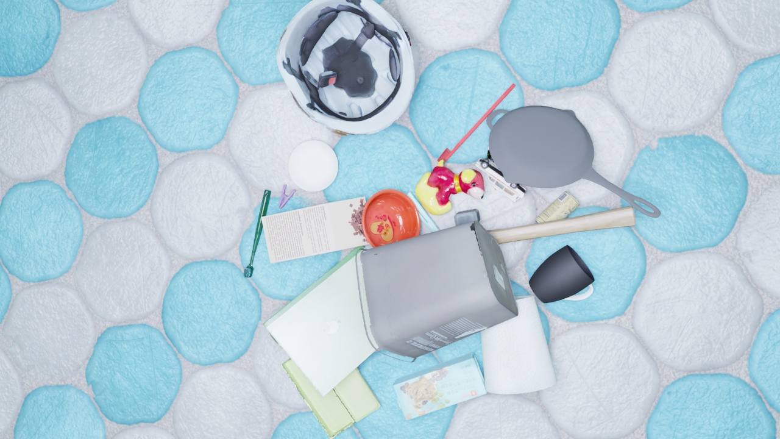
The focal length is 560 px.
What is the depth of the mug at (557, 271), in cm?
106.2
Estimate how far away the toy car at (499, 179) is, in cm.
109.1
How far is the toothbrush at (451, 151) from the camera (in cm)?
110.6
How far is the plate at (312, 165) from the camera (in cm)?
114.6
